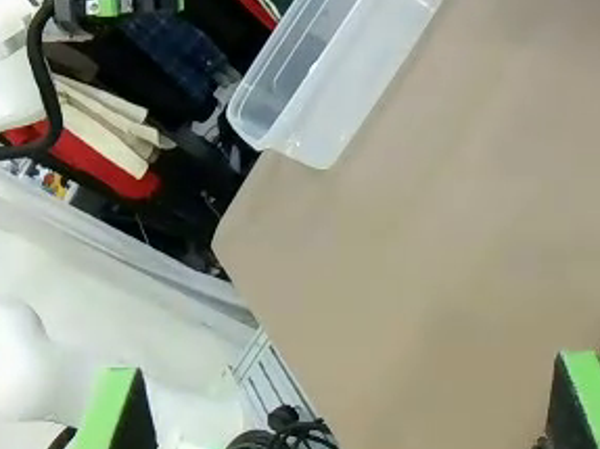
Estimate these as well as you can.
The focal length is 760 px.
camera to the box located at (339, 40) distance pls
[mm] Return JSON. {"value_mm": 836}
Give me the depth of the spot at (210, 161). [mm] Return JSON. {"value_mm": 2291}
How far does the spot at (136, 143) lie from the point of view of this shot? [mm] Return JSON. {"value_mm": 2132}
